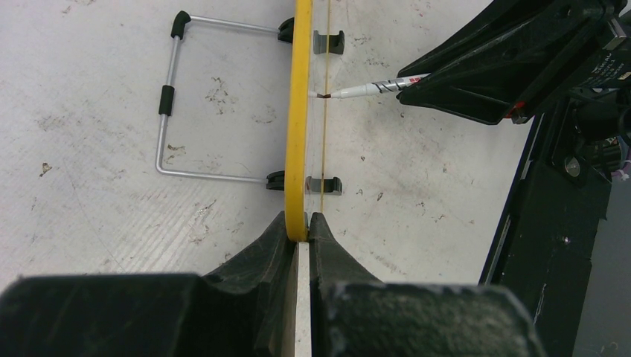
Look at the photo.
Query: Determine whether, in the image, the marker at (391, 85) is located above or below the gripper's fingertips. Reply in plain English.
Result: In the image, the marker at (391, 85) is above the gripper's fingertips.
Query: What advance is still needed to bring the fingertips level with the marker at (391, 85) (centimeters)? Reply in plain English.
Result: The fingertips would draw even with the marker at (391, 85) after a forward move of 13.9 cm.
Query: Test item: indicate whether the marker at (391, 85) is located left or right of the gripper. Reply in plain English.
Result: In the photo, the marker at (391, 85) is found to the right of the gripper.
